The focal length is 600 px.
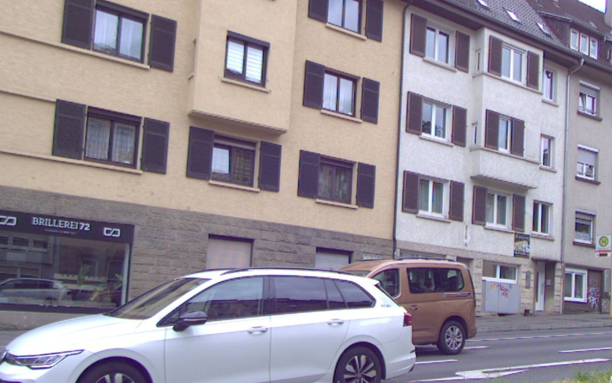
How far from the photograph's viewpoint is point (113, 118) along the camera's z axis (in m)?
18.1

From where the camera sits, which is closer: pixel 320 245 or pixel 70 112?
pixel 70 112

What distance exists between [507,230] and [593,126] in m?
8.10

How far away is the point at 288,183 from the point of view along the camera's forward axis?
2040 cm

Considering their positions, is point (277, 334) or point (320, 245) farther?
point (320, 245)

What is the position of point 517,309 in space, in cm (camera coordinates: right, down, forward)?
(908, 486, 2574)

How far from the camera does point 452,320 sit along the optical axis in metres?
11.6

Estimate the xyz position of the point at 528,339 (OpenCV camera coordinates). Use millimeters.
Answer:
(5091, 3245, 13632)

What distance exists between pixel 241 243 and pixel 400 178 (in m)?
7.03

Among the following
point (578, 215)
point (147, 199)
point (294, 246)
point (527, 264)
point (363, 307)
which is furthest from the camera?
point (578, 215)

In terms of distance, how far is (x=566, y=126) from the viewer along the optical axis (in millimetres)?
28732

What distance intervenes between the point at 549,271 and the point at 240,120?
52.6ft

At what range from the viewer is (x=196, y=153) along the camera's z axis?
1866 cm

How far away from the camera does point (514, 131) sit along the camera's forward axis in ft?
84.9

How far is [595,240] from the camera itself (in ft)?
85.5

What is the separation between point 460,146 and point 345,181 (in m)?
5.67

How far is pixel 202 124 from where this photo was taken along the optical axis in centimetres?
1891

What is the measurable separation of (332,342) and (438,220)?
18159mm

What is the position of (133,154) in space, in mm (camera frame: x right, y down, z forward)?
(-5100, -1035, 17878)

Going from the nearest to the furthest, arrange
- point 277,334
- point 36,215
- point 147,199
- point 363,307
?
point 277,334, point 363,307, point 36,215, point 147,199

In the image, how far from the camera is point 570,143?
28.8 meters

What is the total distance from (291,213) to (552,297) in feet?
46.0

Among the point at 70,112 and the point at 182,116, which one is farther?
the point at 182,116
